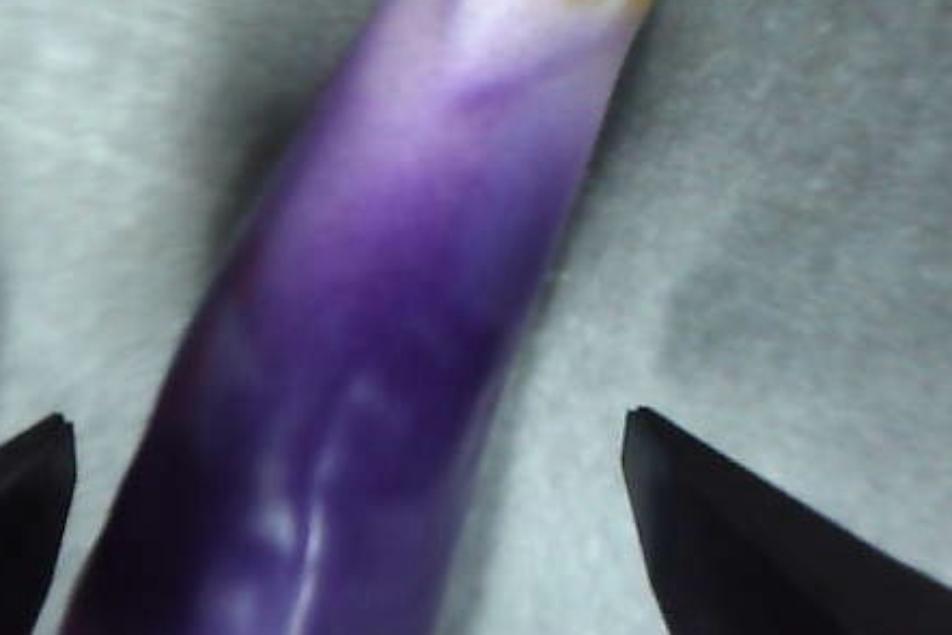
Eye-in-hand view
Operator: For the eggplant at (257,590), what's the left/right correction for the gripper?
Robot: left by 1.0 cm
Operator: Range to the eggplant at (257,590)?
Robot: 9.3 cm
